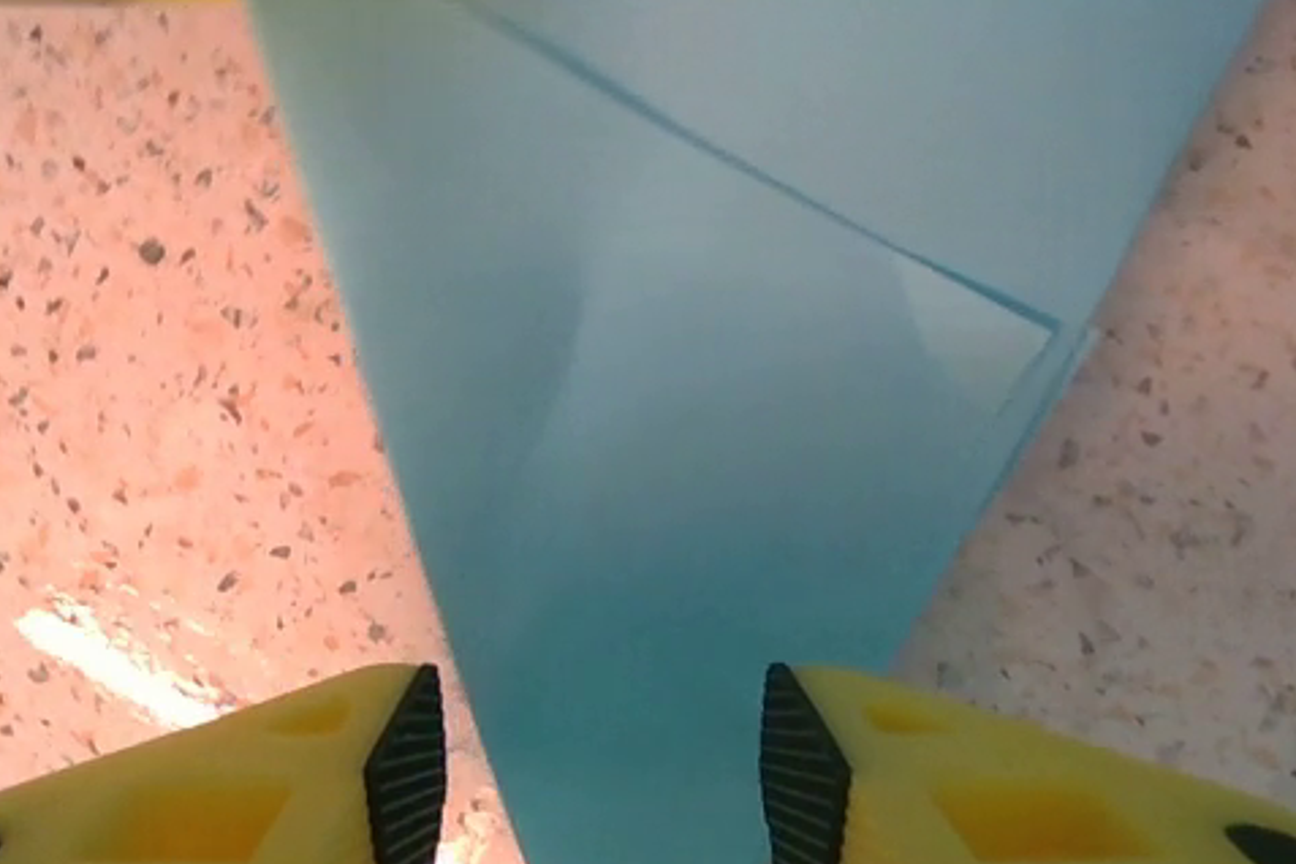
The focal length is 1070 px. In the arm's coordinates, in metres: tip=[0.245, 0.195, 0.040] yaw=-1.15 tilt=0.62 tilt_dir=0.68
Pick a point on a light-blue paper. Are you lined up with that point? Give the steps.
Light-blue paper: pixel (732, 216)
Going straight down, the gripper lands at: (644, 665)
Offset right in the picture ≈ 0.012 m
Offset up in the picture ≈ 0.048 m
Picture right, in the arm's axes = (cos(yaw), sin(yaw)) = (cos(-1.15), sin(-1.15)) = (0.408, -0.913)
Picture up, in the arm's axes = (-sin(yaw), cos(yaw)) = (0.913, 0.408)
Move = offset right × picture right + offset up × picture up = 0.012 × (0.408, -0.913) + 0.048 × (0.913, 0.408) = (0.049, 0.009) m
Target = tip + move = (0.245, 0.195) + (0.049, 0.009) = (0.294, 0.204) m
Distance to move = √(0.049² + 0.009²) = 0.050 m
Lined up (within 0.02 m)? 0.050 ≥ 0.02, so no
